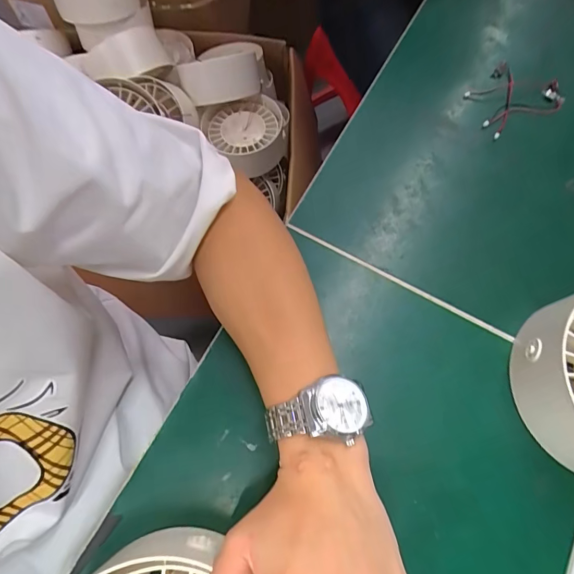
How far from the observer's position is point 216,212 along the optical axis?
27.8cm

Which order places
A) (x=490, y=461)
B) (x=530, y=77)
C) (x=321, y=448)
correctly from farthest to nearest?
1. (x=530, y=77)
2. (x=490, y=461)
3. (x=321, y=448)

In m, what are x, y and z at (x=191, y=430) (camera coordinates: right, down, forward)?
(-0.071, 0.106, 0.296)

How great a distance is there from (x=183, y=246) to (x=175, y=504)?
0.584 ft

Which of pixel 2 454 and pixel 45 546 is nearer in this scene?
pixel 2 454

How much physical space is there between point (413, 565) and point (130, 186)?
323mm

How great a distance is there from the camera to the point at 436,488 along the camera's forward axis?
302mm

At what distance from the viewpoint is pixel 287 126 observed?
2.665 feet

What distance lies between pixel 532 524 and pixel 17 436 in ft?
1.19

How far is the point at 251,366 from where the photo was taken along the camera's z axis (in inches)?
11.64

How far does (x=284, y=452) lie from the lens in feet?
0.79

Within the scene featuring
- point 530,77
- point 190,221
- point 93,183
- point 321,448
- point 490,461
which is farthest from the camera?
point 530,77

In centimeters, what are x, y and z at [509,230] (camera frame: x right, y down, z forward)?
(25.6, -6.5, 45.5)

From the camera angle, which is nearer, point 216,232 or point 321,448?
point 321,448

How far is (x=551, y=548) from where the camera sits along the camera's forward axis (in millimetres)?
279

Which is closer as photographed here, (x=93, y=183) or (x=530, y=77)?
(x=93, y=183)

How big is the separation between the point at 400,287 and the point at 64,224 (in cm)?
25.2

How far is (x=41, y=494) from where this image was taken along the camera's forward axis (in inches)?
11.66

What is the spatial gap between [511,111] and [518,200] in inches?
3.63

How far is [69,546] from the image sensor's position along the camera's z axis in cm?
33.1

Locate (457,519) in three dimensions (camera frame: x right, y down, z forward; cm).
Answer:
(12.5, 17.1, 29.3)

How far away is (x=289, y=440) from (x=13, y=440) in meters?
0.19

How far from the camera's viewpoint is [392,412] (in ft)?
1.08
